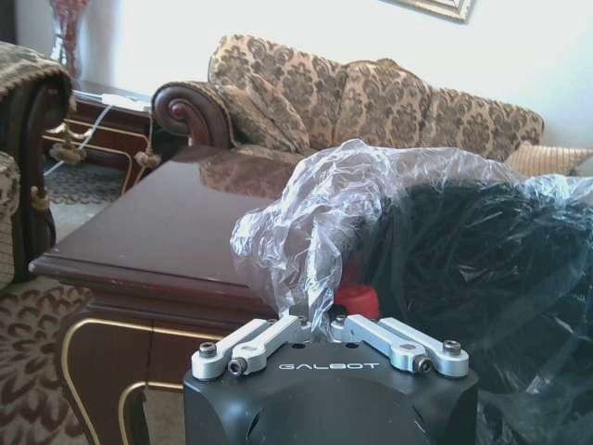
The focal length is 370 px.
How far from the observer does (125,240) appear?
0.460 m

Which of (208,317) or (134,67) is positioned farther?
(134,67)

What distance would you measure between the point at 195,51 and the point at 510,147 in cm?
199.0

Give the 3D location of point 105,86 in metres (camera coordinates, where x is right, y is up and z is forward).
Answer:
(-1.137, 0.835, 2.132)

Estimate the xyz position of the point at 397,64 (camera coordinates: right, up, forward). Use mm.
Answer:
(595, 986, 2184)

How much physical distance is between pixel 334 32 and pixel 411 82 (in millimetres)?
563

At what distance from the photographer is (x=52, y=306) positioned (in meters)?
1.048

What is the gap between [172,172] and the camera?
0.786 m

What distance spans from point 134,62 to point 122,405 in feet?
7.214

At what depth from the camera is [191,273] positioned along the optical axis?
427 millimetres

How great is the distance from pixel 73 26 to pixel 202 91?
111.2 cm

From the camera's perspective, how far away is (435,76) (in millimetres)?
2338

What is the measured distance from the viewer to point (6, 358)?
0.853 metres

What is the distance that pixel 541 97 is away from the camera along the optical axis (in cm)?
243.5

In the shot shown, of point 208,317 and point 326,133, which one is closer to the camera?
point 208,317

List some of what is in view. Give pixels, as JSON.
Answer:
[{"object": "liner", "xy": [306, 233]}, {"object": "red cap", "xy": [360, 298]}]

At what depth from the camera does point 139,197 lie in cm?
60.7

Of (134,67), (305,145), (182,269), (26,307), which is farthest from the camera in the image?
(134,67)
